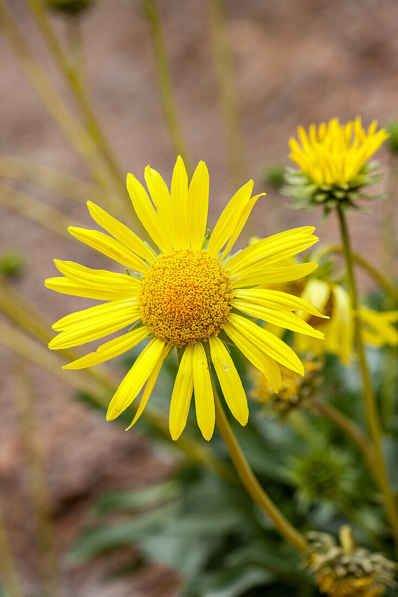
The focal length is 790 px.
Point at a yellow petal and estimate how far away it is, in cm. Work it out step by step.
Pixel: (203, 392)
Opposite edges: (198, 341), (208, 440)
Size in the image = √((208 - 198)² + (440 - 341)²) = 100 px
Real size ≈ 2.2 cm
Distance = focal length × real size / size in the image = 790 × 2.2 / 100 = 17.4 cm
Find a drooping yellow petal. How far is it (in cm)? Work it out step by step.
Pixel: (182, 393)
Opposite edges: (174, 439), (190, 344)
Size in the image = √((190 - 174)² + (439 - 344)²) = 96 px
Real size ≈ 2.2 cm
Distance = focal length × real size / size in the image = 790 × 2.2 / 96 = 18.1 cm
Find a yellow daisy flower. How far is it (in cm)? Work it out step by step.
Pixel: (184, 297)
Opposite edges: (69, 228), (303, 371)
Size in the image = √((303 - 69)² + (371 - 228)²) = 274 px
Real size ≈ 6.3 cm
Distance = focal length × real size / size in the image = 790 × 6.3 / 274 = 18.2 cm
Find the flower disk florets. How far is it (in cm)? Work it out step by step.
Pixel: (184, 297)
Opposite edges: (163, 338), (207, 254)
Size in the image = √((207 - 163)² + (338 - 254)²) = 95 px
Real size ≈ 2.2 cm
Distance = focal length × real size / size in the image = 790 × 2.2 / 95 = 18.3 cm
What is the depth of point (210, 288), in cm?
18.0
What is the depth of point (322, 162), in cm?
19.5
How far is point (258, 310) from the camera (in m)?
0.18
